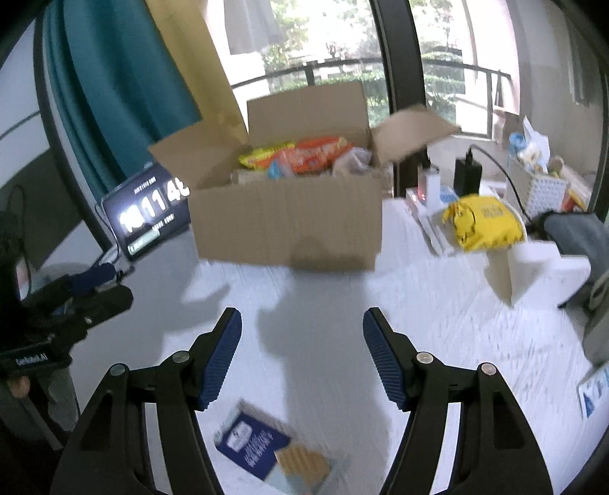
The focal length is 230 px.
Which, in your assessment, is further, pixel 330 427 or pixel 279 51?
pixel 279 51

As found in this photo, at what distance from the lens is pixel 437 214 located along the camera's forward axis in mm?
328

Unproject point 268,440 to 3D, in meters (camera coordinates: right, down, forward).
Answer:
(-0.029, 0.163, 0.148)

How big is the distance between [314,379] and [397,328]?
0.337 feet

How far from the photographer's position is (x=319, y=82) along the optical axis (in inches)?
57.45

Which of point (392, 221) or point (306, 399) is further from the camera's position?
point (392, 221)

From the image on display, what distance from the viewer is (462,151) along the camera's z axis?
1.47 m

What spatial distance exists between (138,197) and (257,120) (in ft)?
1.05

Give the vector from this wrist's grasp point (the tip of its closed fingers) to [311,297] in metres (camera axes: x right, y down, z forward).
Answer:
(0.010, 0.024, 0.162)

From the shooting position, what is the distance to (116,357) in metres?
0.25

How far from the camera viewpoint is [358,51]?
1241mm

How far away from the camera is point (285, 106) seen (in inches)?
17.04

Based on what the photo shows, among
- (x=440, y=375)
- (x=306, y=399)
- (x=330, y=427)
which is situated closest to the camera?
(x=440, y=375)

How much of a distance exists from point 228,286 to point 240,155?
10.94 inches

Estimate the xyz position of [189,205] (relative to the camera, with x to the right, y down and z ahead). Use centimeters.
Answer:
(-16.6, -6.4, 31.2)

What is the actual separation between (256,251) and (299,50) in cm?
181.4

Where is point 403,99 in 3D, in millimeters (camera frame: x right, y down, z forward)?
(193, -287, 352)

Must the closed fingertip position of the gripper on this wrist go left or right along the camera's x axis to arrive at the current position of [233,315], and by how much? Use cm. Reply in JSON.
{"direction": "left", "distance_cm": 3.4}

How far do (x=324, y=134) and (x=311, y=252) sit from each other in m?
0.28

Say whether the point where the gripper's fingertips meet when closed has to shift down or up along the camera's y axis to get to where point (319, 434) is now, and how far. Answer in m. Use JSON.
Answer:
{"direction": "down", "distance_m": 0.131}

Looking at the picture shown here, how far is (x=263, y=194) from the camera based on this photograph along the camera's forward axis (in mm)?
275

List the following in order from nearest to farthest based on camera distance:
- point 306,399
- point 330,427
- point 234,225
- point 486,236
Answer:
point 330,427 → point 306,399 → point 486,236 → point 234,225

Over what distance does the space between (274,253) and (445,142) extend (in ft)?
6.15

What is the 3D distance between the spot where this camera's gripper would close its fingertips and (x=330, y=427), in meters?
0.13

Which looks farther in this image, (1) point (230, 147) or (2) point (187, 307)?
(1) point (230, 147)

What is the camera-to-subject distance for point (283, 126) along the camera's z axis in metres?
0.45

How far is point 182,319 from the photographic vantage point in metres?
0.30
